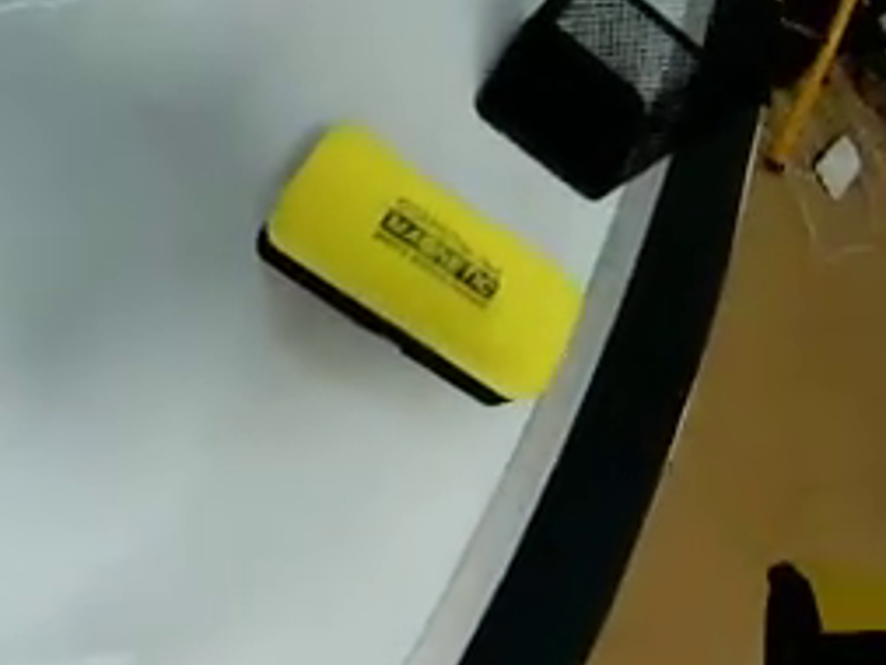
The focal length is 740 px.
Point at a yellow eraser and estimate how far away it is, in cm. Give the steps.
Location: (478, 306)
Opposite edges: (290, 179), (558, 357)
Size in the image = √((558 - 290)² + (357 - 179)²) = 322 px
Physical size ≈ 10.9 cm
Depth = focal length × physical size / size in the image = 740 × 10.9 / 322 = 25.0 cm
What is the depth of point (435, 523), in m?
0.240
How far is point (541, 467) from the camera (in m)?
0.259
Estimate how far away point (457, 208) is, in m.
0.252
